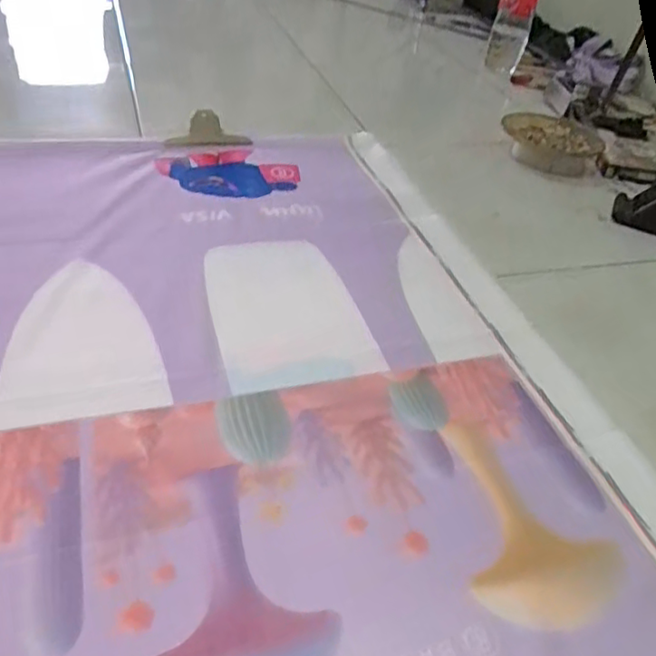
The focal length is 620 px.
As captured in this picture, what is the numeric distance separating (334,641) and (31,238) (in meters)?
0.59

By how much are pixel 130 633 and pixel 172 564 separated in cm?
5.6

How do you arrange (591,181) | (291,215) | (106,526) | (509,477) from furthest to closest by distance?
(591,181)
(291,215)
(509,477)
(106,526)

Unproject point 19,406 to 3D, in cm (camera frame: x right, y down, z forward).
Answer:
(-27.6, 7.0, 55.7)

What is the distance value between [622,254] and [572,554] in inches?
22.45

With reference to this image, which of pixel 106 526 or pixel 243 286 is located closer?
pixel 106 526

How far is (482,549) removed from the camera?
1.632 feet

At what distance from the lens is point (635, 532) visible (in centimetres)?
51.7

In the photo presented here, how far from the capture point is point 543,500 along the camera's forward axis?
53.3 centimetres

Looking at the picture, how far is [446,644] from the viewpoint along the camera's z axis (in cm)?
43.7

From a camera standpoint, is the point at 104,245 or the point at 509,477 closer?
the point at 509,477

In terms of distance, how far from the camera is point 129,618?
429 millimetres

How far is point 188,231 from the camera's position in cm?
81.5

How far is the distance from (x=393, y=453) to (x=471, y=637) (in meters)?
0.17

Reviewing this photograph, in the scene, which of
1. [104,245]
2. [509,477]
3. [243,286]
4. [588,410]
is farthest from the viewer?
[104,245]

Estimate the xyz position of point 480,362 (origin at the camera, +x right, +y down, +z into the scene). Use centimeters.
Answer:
(16.2, 3.7, 65.9)

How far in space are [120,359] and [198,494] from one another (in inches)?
6.93

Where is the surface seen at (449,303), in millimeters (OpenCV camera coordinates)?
(143, -28, 731)

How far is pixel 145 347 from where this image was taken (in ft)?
2.02

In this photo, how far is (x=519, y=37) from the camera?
140.0 centimetres

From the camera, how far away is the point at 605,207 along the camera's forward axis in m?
0.97

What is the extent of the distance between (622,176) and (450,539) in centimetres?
82.8
